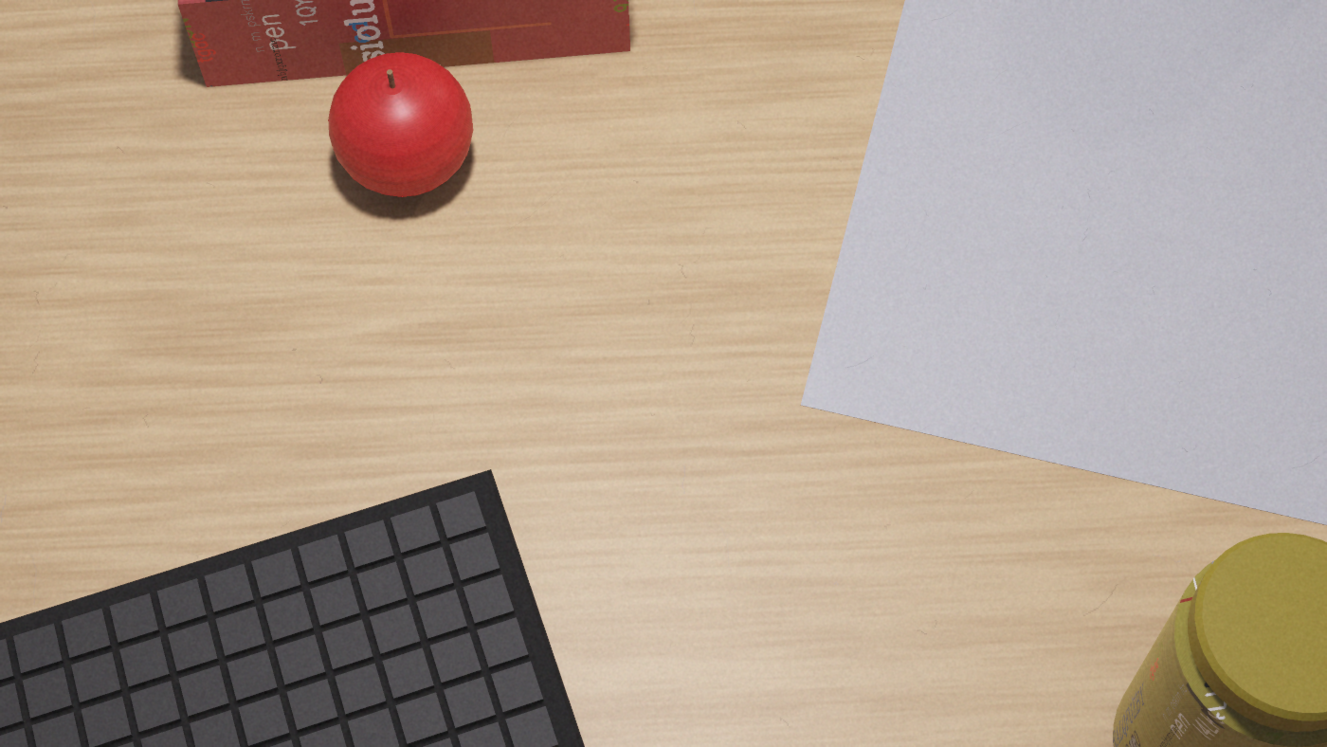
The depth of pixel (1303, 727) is 66cm.
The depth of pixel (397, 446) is 85cm.
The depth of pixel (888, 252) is 89cm.
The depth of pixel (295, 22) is 90cm.
